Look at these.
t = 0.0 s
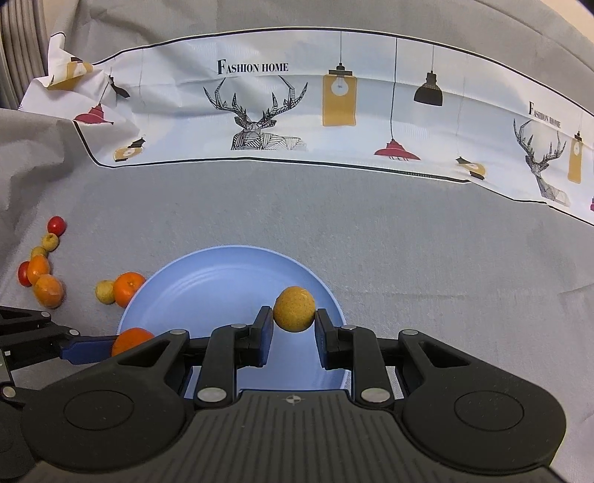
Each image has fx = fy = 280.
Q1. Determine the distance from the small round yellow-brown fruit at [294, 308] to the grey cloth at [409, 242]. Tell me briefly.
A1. Just about 21.7 cm.

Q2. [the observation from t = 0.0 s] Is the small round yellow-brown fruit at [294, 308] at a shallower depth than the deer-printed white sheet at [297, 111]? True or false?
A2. True.

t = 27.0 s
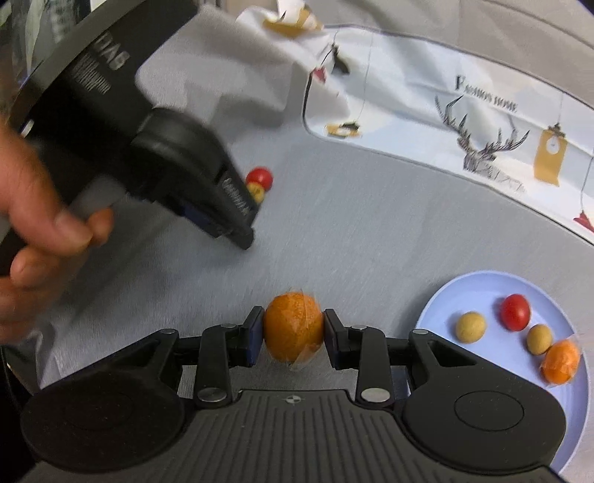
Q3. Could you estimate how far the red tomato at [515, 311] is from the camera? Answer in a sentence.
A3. It's roughly 18.4 cm from the lens.

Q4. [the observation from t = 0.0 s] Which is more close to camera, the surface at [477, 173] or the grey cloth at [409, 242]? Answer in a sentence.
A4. The grey cloth at [409, 242] is the nearer one.

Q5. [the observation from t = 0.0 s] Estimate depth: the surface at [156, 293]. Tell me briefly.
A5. Estimated at 24.2 cm.

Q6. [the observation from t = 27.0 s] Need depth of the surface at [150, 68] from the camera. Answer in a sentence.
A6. Its depth is about 21.5 cm.

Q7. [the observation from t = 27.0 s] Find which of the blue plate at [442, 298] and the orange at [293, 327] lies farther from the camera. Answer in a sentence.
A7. That would be the blue plate.

